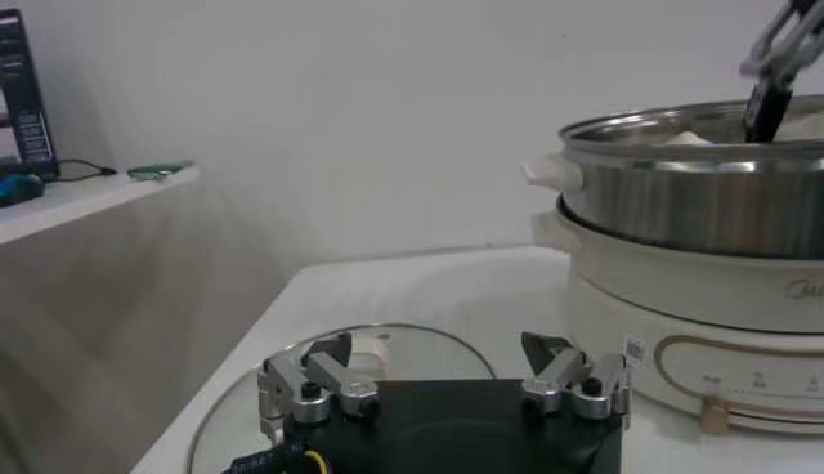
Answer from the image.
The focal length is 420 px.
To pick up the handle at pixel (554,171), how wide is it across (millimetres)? About 52 millimeters
